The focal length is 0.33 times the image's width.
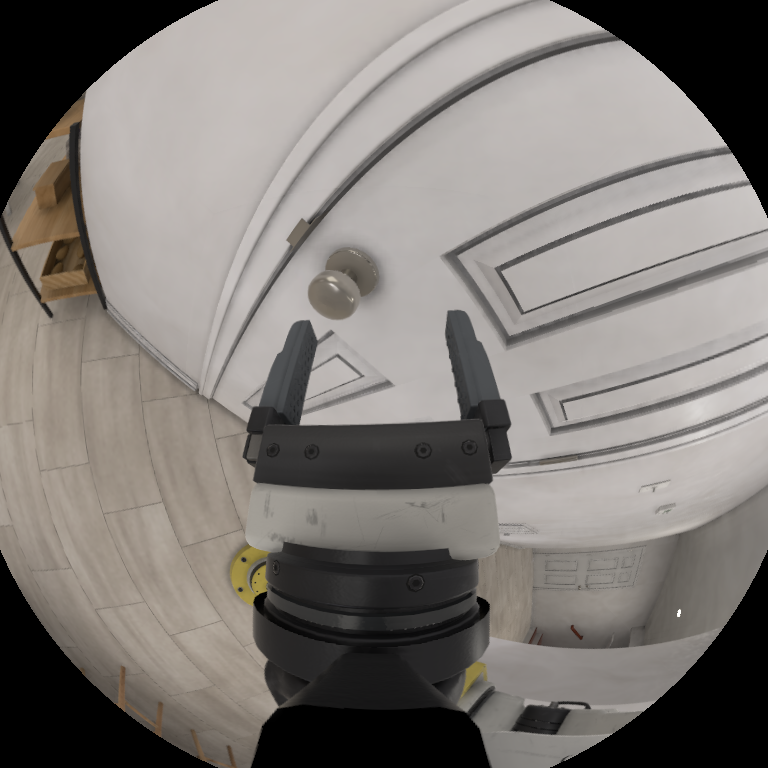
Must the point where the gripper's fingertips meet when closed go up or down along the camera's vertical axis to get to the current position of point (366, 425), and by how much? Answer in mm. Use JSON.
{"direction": "down", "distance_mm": 42}

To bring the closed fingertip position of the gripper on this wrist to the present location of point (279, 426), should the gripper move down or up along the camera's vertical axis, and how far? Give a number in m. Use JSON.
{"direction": "down", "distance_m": 0.044}

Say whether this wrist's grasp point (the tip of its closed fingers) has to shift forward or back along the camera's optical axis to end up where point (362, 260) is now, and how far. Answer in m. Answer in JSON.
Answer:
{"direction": "forward", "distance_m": 0.110}

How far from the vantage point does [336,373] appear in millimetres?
442

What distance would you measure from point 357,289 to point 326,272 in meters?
0.034

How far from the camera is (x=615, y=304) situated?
7.18 inches

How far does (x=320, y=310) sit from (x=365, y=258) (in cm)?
7.1

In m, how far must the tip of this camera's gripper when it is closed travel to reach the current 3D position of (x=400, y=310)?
0.171

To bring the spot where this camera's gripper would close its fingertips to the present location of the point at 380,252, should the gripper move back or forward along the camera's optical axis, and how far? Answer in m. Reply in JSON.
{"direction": "forward", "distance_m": 0.105}

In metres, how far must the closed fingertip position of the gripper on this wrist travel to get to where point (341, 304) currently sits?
0.111

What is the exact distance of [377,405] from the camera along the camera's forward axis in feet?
1.599

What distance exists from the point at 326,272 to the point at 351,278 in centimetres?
2.4

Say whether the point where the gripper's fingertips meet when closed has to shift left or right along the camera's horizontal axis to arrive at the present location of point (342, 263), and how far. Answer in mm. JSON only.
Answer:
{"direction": "left", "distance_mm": 41}

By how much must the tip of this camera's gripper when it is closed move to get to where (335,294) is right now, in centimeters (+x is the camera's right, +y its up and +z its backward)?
(-4.1, 5.1, -8.8)

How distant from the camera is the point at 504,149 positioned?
0.116 m

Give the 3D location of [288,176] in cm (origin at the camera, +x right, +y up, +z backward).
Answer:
(-8.7, 18.9, -16.3)

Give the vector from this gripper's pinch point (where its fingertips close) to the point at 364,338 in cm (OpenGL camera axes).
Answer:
(-2.4, 3.3, -21.8)

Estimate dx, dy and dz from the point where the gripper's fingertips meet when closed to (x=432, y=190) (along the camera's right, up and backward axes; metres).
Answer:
(0.044, 0.133, -0.039)

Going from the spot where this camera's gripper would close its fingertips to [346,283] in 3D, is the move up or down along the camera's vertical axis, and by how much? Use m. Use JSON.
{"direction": "up", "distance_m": 0.061}

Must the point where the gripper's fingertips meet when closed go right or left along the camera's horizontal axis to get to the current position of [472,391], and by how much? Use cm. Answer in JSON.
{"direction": "right", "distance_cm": 3.5}
